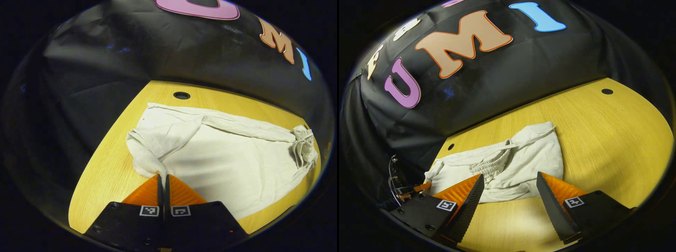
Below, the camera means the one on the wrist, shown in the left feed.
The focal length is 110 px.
How far is the yellow wooden table at pixel (x=109, y=175) from where the picture was taken (centimetres)?
Answer:
13.9 cm
How far is pixel (x=103, y=184) from where the picture was taken (centimetres)?
Answer:
12.5 cm
How far is pixel (x=147, y=86) from where the picture was taken (centimetres)?
Answer:
39.7 cm
How far is pixel (x=200, y=67) from where the picture was taken (centimetres)?
Answer:
33.9 cm
How far is pixel (x=77, y=116) from where the picture was taken (centimetres)?
Answer:
39.9 cm
How far is pixel (x=136, y=78) from where the picture was taken (centimetres)?
Answer:
38.7 cm
Camera distance of pixel (x=136, y=97) (centimetres)?
Answer:
33.4 cm
What's the distance to pixel (x=249, y=106) from the camera position (centimetres)?
Answer:
34.1 cm
